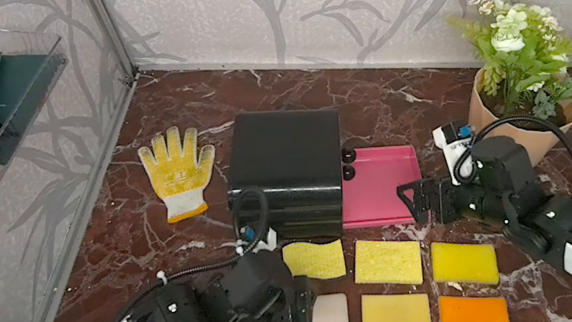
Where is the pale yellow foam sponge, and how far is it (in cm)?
(385, 316), 83.3 cm
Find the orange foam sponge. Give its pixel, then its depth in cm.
(464, 319), 84.2 cm
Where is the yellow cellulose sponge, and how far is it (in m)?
(375, 262), 0.901 m
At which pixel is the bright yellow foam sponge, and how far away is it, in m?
(477, 264), 0.901 m
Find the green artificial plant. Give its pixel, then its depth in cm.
(514, 45), 85.2 cm
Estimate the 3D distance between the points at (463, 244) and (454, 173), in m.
0.268
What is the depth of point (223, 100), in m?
1.168
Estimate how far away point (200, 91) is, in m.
1.191
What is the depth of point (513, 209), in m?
0.613
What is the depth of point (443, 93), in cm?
118.7
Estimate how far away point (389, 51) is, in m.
1.241
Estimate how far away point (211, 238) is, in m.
0.946
